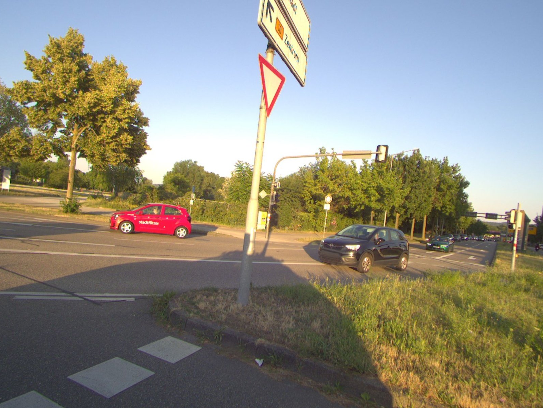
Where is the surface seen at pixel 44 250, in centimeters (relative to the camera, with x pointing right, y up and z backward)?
(-558, -110, -806)

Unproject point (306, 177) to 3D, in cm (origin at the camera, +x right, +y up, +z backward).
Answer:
(351, 254, -3331)

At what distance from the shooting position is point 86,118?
18.2 metres

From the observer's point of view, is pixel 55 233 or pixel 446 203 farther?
pixel 446 203

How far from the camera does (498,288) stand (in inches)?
340

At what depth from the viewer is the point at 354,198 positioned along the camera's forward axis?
36.1m

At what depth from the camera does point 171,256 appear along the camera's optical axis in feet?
32.4

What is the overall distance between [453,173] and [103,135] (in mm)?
54647

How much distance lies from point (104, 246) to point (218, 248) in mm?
4592

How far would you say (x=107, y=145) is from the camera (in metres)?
19.9

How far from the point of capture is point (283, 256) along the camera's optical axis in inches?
535

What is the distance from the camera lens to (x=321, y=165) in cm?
3309

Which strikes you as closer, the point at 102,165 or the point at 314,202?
the point at 102,165

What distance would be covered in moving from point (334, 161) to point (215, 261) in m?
25.9

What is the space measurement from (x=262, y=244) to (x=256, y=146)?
13.7 meters

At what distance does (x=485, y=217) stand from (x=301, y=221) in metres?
60.9

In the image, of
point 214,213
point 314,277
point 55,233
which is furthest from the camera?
point 214,213

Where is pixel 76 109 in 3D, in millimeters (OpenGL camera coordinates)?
(-10728, 4982, -18344)

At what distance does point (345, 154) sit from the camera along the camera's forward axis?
1994 cm

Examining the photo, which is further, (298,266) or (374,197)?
(374,197)

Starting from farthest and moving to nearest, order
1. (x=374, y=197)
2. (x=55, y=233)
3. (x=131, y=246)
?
(x=374, y=197) → (x=55, y=233) → (x=131, y=246)

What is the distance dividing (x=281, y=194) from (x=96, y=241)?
22.6 m

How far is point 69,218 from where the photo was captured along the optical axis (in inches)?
701
